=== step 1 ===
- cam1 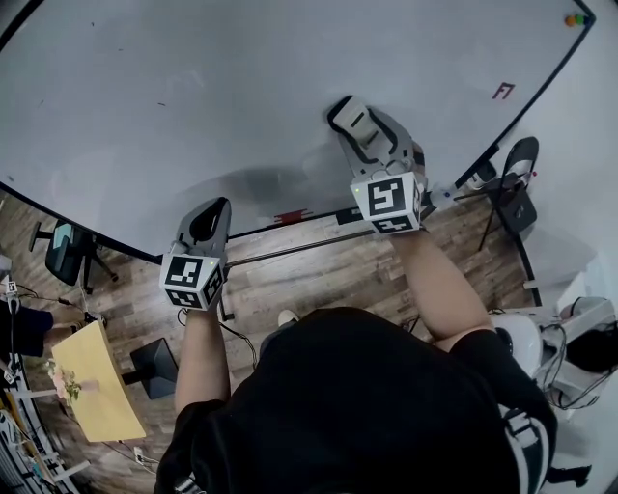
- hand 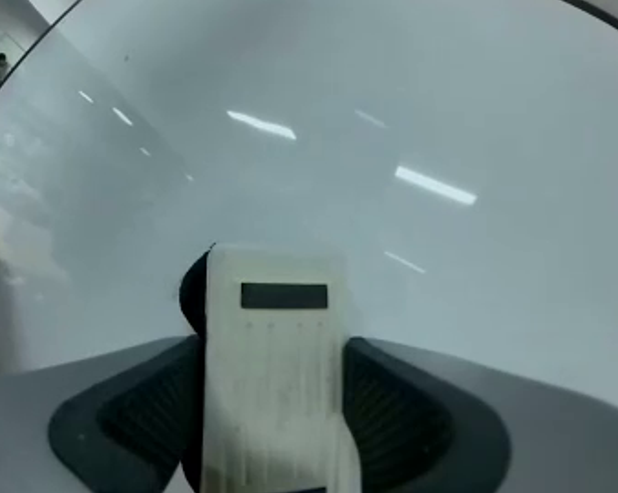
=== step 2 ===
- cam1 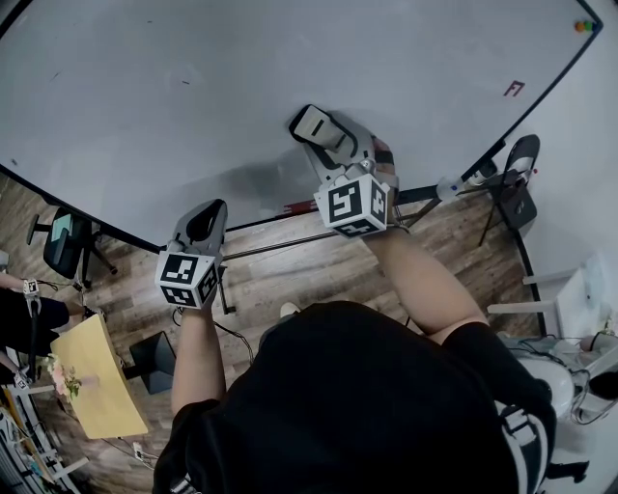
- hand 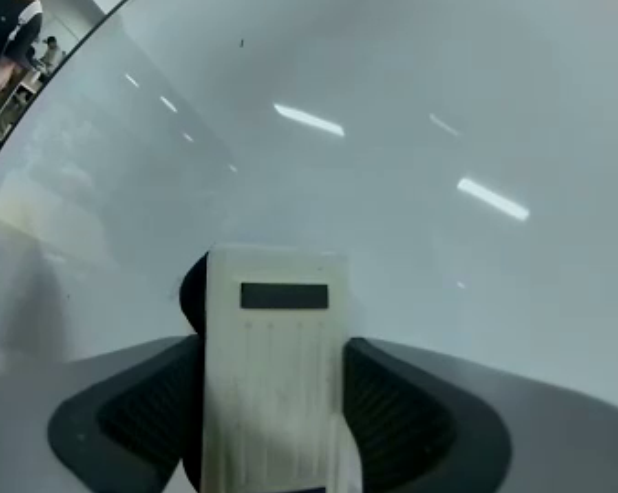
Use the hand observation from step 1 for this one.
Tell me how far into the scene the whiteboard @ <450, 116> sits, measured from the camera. about 0.145m
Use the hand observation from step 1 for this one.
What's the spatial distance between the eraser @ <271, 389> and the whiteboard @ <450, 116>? about 0.165m
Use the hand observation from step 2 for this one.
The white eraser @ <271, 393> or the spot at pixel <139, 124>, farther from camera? the spot at pixel <139, 124>
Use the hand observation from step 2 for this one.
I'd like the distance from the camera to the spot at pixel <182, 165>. about 0.170m
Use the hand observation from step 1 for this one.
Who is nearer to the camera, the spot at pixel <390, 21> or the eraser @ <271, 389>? the eraser @ <271, 389>
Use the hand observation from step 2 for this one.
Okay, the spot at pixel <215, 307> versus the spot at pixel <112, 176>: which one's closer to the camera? the spot at pixel <215, 307>
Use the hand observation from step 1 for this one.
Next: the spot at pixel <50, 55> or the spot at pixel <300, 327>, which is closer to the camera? the spot at pixel <300, 327>
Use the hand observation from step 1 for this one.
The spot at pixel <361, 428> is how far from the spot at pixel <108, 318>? about 0.145m
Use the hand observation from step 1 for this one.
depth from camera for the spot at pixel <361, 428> about 0.090m
